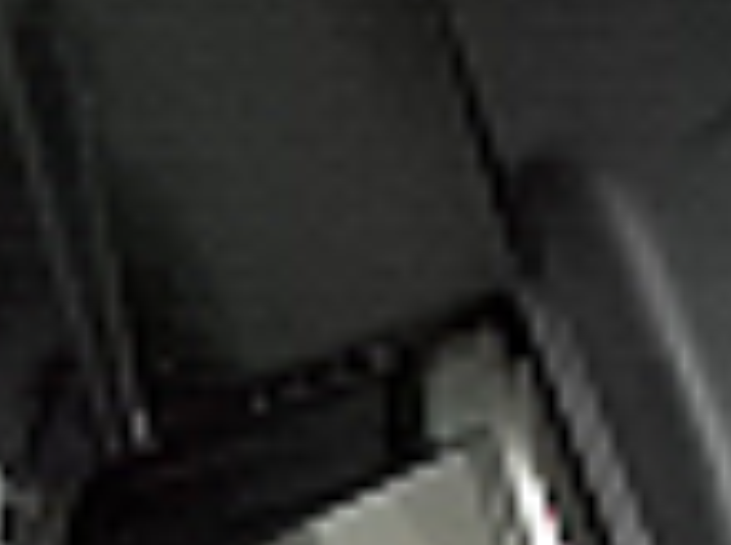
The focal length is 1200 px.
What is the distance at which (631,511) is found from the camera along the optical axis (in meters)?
0.408

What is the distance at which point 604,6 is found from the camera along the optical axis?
0.463 meters

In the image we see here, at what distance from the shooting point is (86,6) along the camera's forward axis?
0.552m

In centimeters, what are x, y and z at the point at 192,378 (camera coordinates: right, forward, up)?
(-7.6, 52.3, -4.7)

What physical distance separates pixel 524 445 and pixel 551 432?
24mm

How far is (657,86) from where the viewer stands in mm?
457

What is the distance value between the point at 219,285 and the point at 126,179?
0.069 metres

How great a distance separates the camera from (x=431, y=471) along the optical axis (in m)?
0.341

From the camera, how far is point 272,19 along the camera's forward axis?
515 mm

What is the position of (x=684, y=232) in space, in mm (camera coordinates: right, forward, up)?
(116, 448, 14)

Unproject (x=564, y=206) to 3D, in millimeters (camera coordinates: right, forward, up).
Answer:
(75, 461, 25)

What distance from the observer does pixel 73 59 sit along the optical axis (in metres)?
0.553

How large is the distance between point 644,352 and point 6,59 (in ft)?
1.000

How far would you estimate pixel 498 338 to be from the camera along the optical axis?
0.425 meters

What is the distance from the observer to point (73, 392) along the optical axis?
50.5 centimetres
